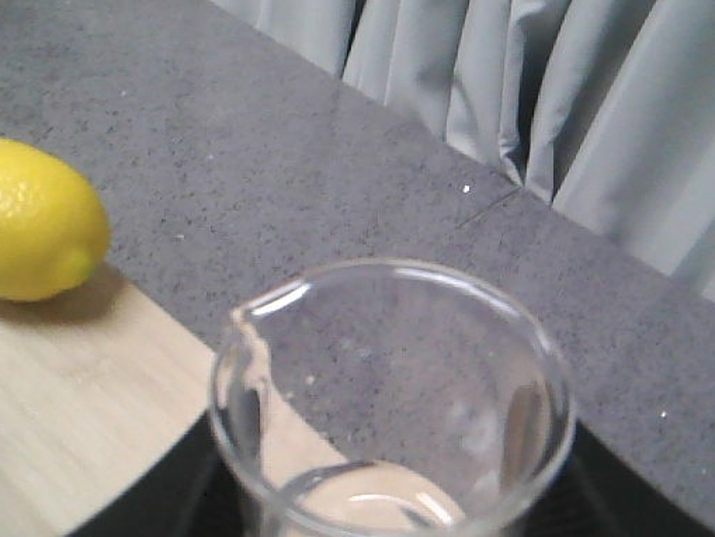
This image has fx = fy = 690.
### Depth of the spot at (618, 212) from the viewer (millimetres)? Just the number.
522

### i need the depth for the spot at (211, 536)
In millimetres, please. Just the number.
88

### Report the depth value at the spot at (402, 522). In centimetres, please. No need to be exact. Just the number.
14

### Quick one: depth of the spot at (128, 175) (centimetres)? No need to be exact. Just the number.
44

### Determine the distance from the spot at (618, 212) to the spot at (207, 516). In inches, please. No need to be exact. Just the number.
19

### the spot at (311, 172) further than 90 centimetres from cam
No.

